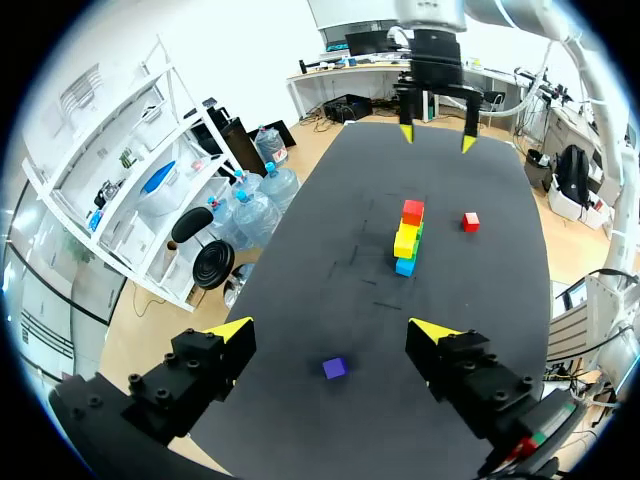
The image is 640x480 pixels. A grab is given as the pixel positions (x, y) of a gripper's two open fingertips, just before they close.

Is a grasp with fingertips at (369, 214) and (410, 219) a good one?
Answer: No

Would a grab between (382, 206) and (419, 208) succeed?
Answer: No

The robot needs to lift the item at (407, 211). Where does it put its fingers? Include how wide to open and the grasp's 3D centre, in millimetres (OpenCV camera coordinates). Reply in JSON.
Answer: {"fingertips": [[402, 208], [421, 249]], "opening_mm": 89, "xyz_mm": [135, -28, 328]}

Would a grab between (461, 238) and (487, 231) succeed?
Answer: No

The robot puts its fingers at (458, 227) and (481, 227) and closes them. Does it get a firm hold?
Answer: Yes

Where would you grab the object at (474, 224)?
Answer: [[456, 229], [482, 223]]

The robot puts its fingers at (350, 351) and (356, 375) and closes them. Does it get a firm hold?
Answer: No

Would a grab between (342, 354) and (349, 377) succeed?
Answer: Yes

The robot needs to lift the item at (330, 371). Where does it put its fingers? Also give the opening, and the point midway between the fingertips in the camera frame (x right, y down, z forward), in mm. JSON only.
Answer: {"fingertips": [[322, 372], [352, 363]], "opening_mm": 54, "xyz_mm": [13, 206, 308]}

